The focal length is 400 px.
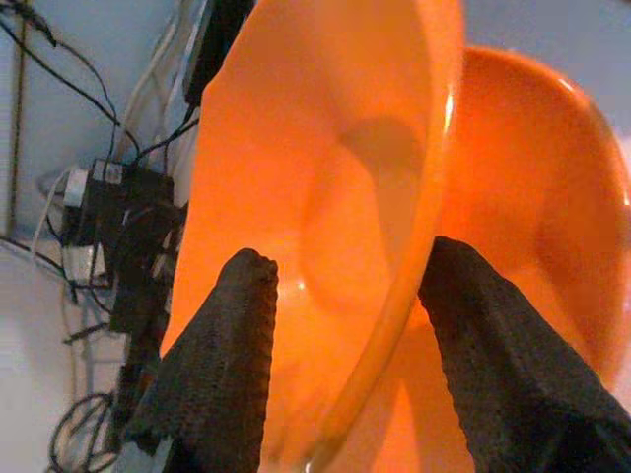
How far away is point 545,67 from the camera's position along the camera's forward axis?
96 millimetres

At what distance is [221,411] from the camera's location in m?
0.06

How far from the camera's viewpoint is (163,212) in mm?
431

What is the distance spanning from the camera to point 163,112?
21.02 inches

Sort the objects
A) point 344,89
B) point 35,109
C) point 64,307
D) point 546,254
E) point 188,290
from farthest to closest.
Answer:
point 64,307, point 35,109, point 188,290, point 344,89, point 546,254

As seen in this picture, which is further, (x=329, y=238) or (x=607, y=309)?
(x=329, y=238)

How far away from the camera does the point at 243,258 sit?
0.315ft

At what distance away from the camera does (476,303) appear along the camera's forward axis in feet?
0.24

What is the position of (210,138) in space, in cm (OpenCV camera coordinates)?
(-5.9, -5.5, 21.8)

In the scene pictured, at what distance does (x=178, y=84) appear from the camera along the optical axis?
0.51 m

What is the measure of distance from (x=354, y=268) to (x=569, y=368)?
105mm

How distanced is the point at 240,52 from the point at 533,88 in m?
0.14

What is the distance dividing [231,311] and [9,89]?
0.56 meters

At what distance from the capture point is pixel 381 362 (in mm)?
72

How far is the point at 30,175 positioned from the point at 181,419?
0.67 metres

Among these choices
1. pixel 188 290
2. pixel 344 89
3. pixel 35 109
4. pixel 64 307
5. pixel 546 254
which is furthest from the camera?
pixel 64 307

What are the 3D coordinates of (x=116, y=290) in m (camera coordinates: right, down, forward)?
(-0.193, 0.050, 0.377)

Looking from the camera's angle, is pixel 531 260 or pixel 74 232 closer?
pixel 531 260

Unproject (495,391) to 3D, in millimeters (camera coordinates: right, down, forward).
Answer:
(29, 25, 65)

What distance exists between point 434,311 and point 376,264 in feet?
0.20

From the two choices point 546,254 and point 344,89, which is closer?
point 546,254

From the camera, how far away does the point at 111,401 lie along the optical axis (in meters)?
0.48

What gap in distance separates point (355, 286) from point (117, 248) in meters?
0.46
